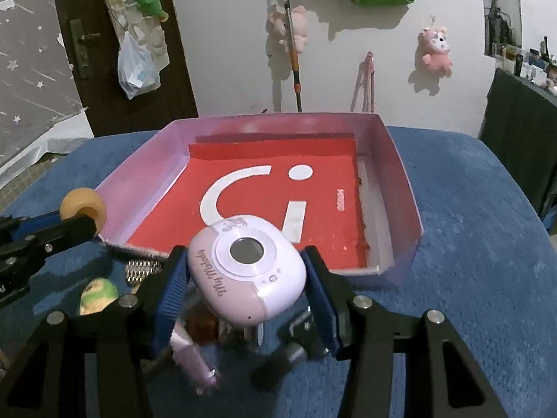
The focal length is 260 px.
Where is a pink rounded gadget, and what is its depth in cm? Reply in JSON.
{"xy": [249, 273], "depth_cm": 9.4}
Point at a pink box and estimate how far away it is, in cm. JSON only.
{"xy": [393, 228], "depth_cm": 22.0}
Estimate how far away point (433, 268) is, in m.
0.186
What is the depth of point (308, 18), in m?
1.099
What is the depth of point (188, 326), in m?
0.178
